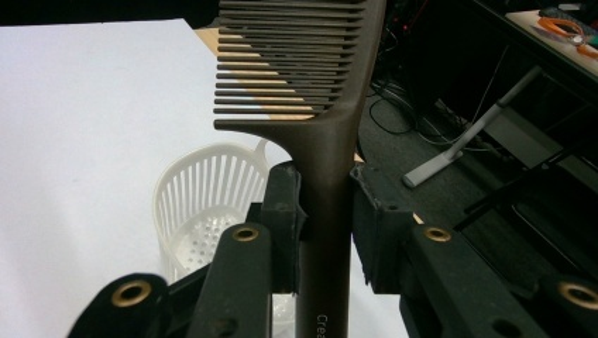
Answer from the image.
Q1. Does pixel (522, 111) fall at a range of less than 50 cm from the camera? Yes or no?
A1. No

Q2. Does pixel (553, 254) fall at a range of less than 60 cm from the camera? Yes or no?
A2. No

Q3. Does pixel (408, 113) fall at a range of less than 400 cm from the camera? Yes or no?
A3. Yes

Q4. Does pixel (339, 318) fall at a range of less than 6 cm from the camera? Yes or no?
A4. No

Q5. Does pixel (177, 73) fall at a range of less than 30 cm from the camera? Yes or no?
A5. No

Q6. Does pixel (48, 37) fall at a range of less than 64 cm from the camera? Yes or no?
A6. Yes

